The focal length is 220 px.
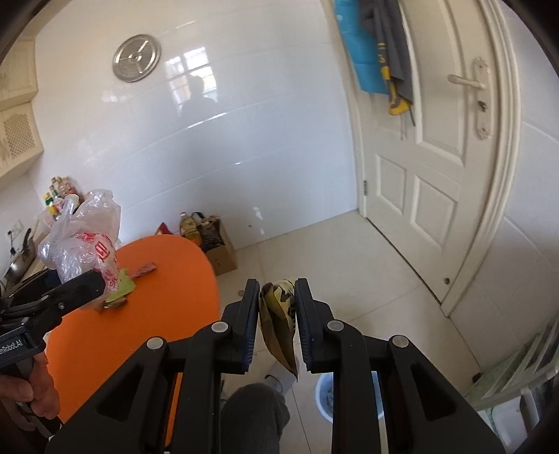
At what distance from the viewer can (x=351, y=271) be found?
1170 millimetres

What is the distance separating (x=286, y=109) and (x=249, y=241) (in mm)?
927

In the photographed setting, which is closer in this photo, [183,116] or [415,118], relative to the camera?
[415,118]

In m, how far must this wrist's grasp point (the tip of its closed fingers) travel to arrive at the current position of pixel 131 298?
0.390

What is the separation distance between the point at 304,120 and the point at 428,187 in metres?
0.788

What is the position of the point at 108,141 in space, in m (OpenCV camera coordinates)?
(-1.005, -0.537, 0.936)

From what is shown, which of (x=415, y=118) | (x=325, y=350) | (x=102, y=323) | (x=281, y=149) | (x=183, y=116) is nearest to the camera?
(x=325, y=350)

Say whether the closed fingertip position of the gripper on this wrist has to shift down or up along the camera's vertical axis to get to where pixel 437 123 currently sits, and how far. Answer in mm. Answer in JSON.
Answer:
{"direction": "up", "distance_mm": 432}

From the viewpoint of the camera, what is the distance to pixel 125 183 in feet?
3.652

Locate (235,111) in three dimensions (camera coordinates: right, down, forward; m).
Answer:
(-0.214, -0.658, 1.053)

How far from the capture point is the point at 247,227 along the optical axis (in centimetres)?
148.7

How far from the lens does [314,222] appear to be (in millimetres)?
1587

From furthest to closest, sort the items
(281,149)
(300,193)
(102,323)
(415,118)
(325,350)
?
1. (300,193)
2. (281,149)
3. (415,118)
4. (102,323)
5. (325,350)

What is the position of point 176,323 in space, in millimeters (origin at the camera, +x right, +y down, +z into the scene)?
(-157, 150, 299)

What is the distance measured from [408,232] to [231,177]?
1.075 m

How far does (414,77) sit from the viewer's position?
52.5 cm

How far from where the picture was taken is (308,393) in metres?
0.708

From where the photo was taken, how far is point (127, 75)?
0.748 m

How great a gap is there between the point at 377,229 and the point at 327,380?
3.526ft

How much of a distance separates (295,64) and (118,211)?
1.197m

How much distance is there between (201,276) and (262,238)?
1.192 metres

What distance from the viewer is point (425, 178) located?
75.1cm

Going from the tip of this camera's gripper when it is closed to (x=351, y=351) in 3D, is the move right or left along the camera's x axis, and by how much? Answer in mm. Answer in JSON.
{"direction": "right", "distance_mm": 25}

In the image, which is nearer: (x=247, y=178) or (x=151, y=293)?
(x=151, y=293)

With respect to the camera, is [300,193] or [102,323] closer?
[102,323]

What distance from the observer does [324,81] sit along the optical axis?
1027mm

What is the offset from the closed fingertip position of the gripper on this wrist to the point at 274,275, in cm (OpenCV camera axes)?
(0.1, 23.7, 115.3)
